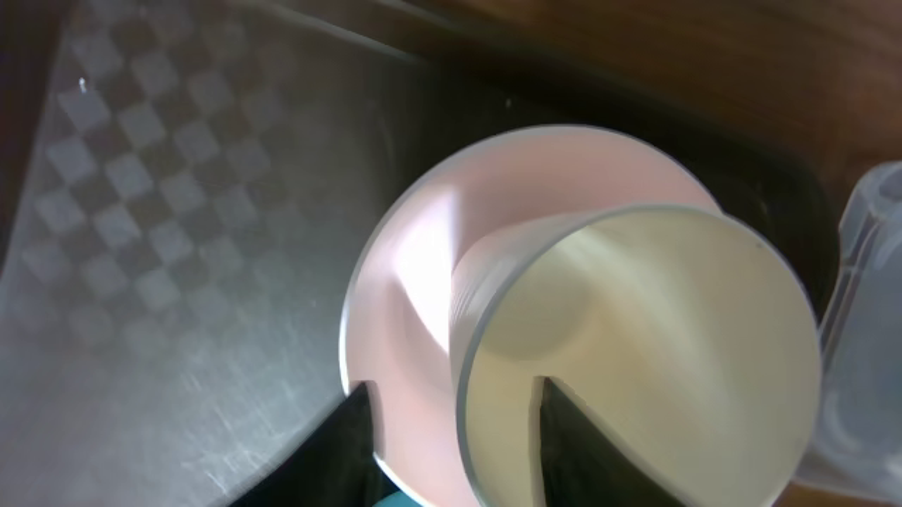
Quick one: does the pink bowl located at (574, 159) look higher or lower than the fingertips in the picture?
The pink bowl located at (574, 159) is higher in the picture.
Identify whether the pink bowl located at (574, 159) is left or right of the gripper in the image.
From what I can see, right.
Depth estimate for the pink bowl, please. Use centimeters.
The camera is 15.0 centimetres from the pink bowl.
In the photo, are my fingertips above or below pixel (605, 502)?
In the photo, the fingertips are above pixel (605, 502).
